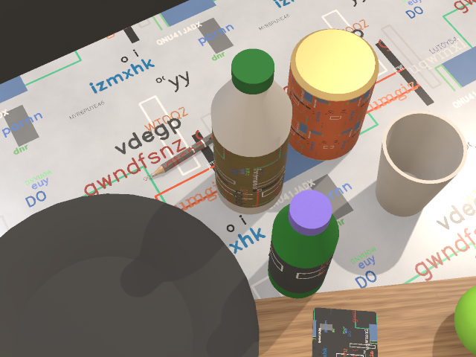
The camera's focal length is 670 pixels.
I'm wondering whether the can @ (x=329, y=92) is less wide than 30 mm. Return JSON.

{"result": false}

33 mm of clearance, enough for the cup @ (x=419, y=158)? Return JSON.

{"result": false}

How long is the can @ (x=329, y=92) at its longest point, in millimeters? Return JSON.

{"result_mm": 124}

